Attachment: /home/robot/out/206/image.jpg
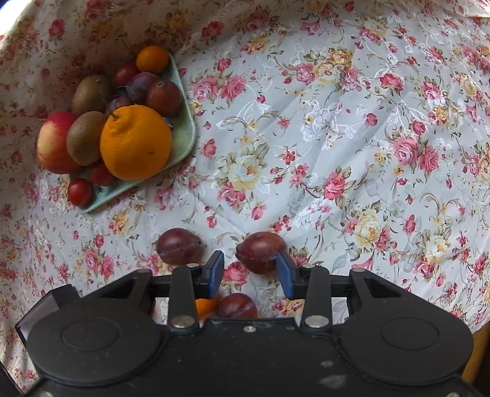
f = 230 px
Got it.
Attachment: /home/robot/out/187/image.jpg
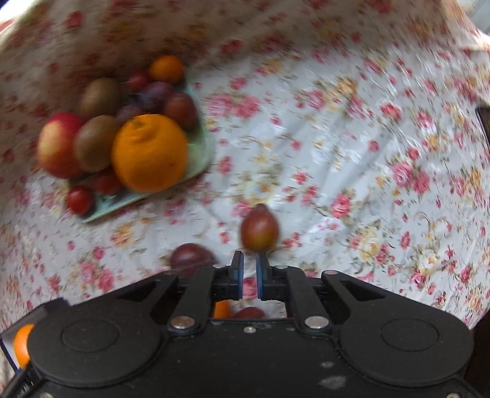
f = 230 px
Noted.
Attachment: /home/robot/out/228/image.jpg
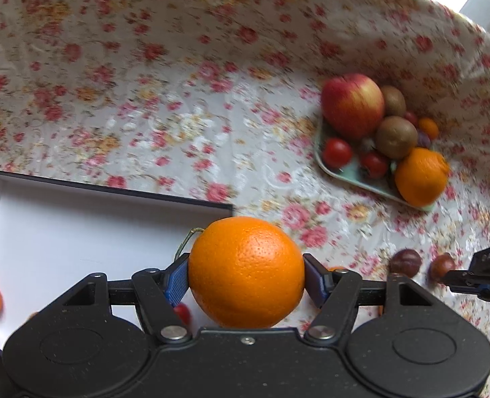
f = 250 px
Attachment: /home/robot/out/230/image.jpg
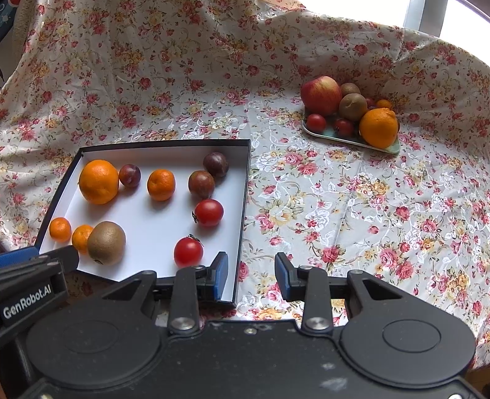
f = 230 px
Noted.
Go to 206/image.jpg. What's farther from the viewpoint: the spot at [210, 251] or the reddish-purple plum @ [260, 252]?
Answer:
spot at [210, 251]
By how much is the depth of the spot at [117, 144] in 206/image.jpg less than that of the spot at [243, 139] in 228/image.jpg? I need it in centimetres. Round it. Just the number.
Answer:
12
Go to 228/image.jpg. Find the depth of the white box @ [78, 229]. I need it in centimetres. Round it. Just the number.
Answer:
21
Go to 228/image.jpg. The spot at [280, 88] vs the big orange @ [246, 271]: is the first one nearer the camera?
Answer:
No
